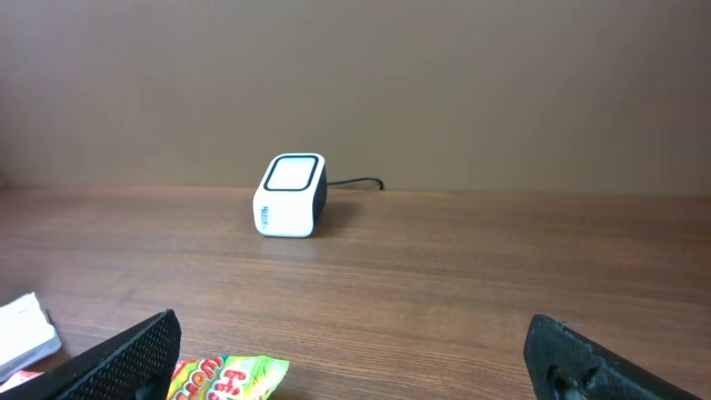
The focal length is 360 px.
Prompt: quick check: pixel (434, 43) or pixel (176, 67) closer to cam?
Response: pixel (434, 43)

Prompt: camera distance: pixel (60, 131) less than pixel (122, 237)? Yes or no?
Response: No

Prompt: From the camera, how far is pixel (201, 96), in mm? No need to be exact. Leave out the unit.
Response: 651

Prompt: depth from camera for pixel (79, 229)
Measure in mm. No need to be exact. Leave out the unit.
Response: 602

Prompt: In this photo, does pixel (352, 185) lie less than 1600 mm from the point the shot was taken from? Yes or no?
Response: Yes

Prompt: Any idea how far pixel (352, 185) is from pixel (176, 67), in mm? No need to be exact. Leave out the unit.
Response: 378

